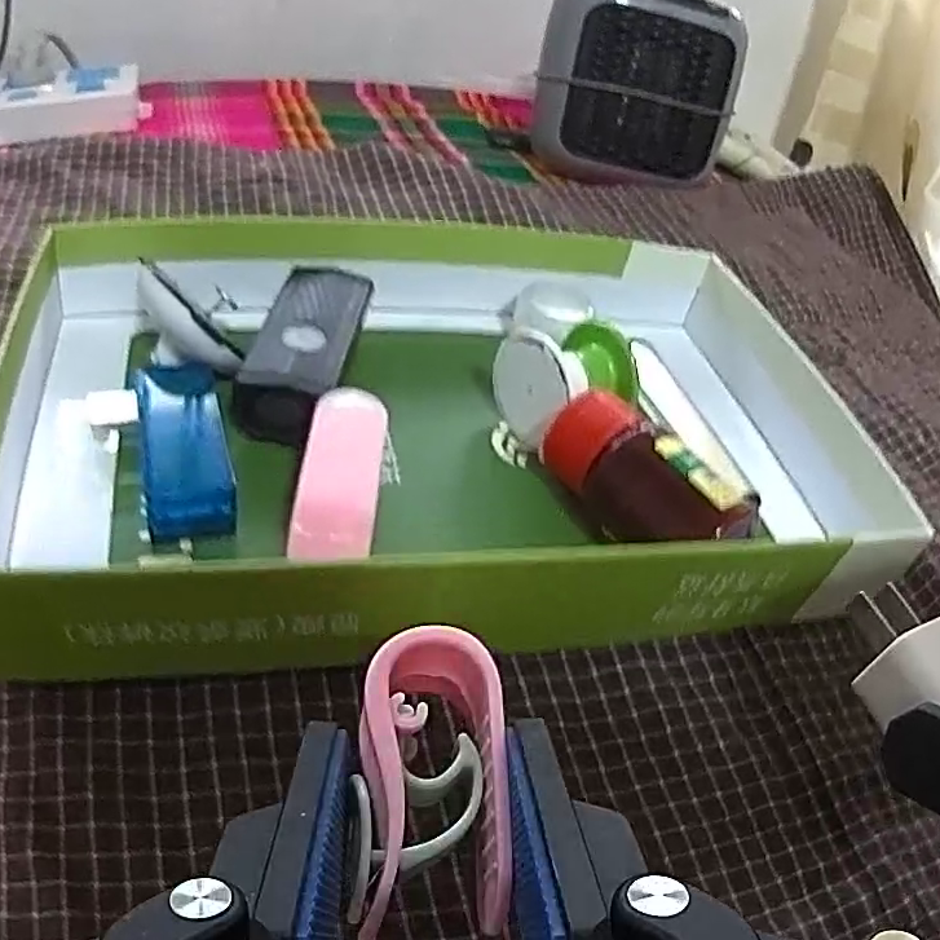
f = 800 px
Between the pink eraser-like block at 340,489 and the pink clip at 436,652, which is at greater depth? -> The pink eraser-like block is the farther one.
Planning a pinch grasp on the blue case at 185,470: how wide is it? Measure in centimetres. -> It's about 2.1 centimetres across.
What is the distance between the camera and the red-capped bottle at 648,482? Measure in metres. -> Maybe 0.188 metres.
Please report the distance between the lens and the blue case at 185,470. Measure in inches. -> Roughly 7.1 inches from the viewpoint.
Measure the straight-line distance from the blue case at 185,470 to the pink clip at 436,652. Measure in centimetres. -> My estimate is 8.8 centimetres.
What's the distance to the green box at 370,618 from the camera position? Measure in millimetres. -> It's roughly 156 millimetres from the lens.
